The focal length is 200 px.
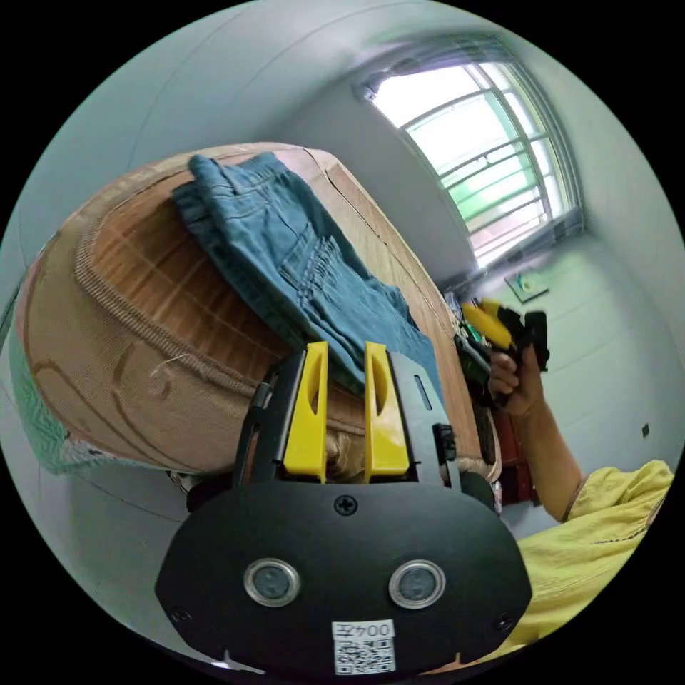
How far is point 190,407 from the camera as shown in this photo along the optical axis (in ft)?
0.400

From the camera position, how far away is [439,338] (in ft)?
2.759

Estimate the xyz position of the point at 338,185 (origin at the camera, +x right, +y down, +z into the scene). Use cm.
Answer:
(-2.7, -66.4, 66.0)

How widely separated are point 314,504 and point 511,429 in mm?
1768

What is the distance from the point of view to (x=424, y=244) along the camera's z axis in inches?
71.49

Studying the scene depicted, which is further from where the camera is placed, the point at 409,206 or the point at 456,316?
the point at 456,316

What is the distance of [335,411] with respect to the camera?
0.216 metres

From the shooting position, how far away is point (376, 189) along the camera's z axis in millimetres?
1444

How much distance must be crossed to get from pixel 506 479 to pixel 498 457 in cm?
26.5

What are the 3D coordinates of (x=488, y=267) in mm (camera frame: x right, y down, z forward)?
(1655, -937, 1879)

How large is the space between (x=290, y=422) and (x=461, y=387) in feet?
3.312

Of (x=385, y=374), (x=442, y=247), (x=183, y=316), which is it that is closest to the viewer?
(x=385, y=374)

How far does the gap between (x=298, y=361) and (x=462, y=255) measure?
8.146 ft

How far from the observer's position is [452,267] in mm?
2010

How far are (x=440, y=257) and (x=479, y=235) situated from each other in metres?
0.613

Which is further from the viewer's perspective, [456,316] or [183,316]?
[456,316]

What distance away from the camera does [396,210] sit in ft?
5.176

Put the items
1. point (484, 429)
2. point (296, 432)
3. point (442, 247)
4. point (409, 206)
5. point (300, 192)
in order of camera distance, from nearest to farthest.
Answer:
point (296, 432) → point (300, 192) → point (484, 429) → point (409, 206) → point (442, 247)

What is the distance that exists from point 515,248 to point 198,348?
281.5cm

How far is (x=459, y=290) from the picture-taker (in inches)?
82.65

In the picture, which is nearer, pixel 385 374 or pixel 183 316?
pixel 385 374

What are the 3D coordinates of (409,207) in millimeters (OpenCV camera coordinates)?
(603, -1322, 1557)

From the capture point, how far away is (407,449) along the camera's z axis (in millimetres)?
66
